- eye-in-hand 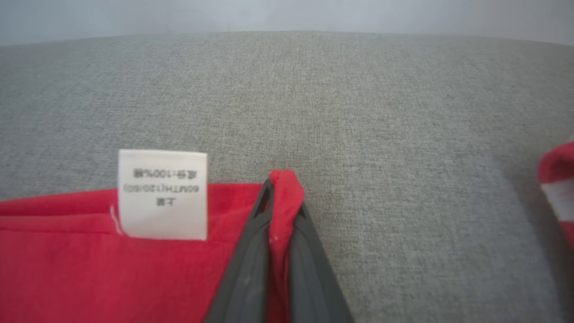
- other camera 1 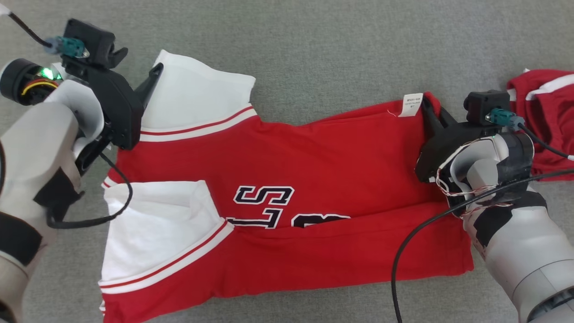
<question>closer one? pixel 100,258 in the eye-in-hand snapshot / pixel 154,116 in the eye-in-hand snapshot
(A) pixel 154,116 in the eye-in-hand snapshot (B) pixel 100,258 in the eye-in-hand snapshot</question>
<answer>B</answer>
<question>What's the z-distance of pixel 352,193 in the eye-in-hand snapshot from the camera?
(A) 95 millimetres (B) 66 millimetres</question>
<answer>A</answer>
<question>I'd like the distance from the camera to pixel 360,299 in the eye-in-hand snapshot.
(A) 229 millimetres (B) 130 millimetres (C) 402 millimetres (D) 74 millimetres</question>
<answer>D</answer>
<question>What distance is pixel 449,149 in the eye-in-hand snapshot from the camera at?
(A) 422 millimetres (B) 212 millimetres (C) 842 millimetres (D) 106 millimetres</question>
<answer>D</answer>
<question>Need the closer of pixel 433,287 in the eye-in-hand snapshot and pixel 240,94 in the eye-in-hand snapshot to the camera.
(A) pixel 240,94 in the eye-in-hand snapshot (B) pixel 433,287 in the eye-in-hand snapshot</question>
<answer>B</answer>
